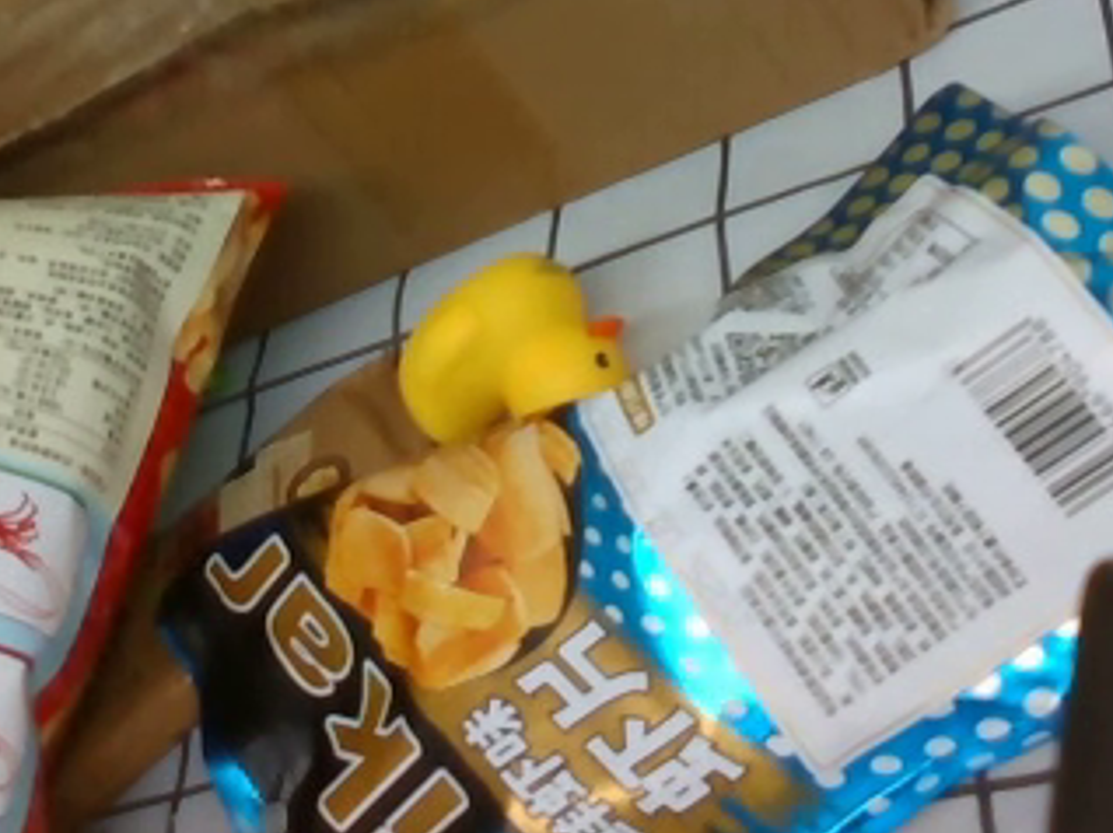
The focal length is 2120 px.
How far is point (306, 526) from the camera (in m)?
0.47
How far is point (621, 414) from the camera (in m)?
0.41
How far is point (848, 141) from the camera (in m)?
0.51
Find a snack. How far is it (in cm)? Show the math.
Location: (988, 386)
Opposite edges: (642, 373), (905, 816)
Size in pixels = √((905 − 642)² + (816 − 373)²) = 515 px
Physical size ≈ 9.2 cm
Distance = focal length × physical size ÷ size in pixels = 2120 × 9.2 ÷ 515 = 37.9 cm
